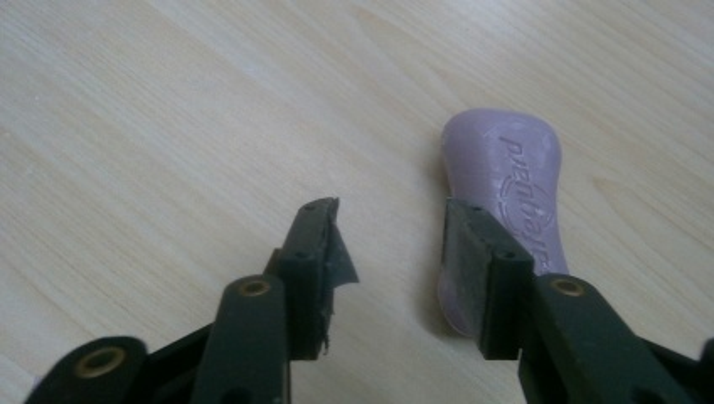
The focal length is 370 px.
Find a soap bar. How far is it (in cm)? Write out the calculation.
Position in the image: (499, 143)
Opposite edges: (452, 195), (556, 189)
Size in pixels = sqrt((556 - 452)^2 + (195 - 189)^2) = 104 px
Physical size: about 4.1 cm
Depth = focal length * physical size / size in pixels = 370 * 4.1 / 104 = 14.6 cm
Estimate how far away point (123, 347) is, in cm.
5.7
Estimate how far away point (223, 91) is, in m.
0.17
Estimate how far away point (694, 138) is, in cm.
20.2
